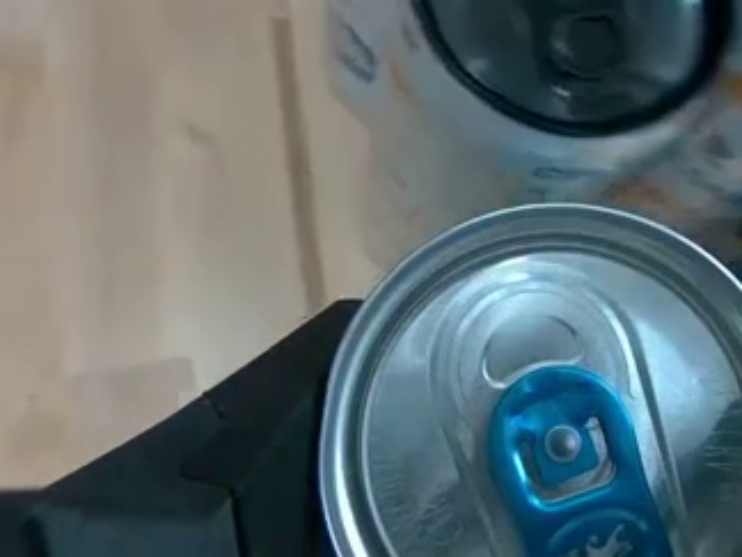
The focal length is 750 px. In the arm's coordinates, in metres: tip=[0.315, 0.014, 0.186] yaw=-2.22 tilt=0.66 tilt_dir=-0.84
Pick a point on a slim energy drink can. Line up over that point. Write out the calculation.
Slim energy drink can: pixel (559, 42)
Spot straight below the gripper: (554, 342)
Gap right in the picture ≈ 0.000 m
Gap up in the picture ≈ 0.044 m
Picture right, in the arm's axes = (cos(yaw), sin(yaw)) = (cos(-2.22), sin(-2.22)) = (-0.605, -0.797)
Picture up, in the arm's axes = (-sin(yaw), cos(yaw)) = (0.797, -0.605)
Move = gap right × picture right + gap up × picture up = 0.000 × (-0.605, -0.797) + 0.044 × (0.797, -0.605) = (0.035, -0.027) m
New position = tip + move = (0.315, 0.014) + (0.035, -0.027) = (0.350, -0.013) m
Length of the move = √(0.035² + (-0.027)²) = 0.044 m
Lined up already (within 0.02 m)? 0.044 ≥ 0.02, so no
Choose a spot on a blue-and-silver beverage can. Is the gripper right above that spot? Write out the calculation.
Blue-and-silver beverage can: pixel (564, 468)
Spot straight below the gripper: (554, 342)
Gap right in the picture ≈ -0.006 m
Gap up in the picture ≈ -0.017 m
Picture right, in the arm's axes = (cos(yaw), sin(yaw)) = (cos(-2.22), sin(-2.22)) = (-0.605, -0.797)
Picture up, in the arm's axes = (-sin(yaw), cos(yaw)) = (0.797, -0.605)
Move = gap right × picture right + gap up × picture up = -0.006 × (-0.605, -0.797) + (-0.017) × (0.797, -0.605) = (-0.010, 0.015) m
New position = tip + move = (0.315, 0.014) + (-0.010, 0.015) = (0.305, 0.029) m
Length of the move = √((-0.010)² + 0.015²) = 0.018 m
Lined up (within 0.02 m)? 0.018 < 0.02, so yes
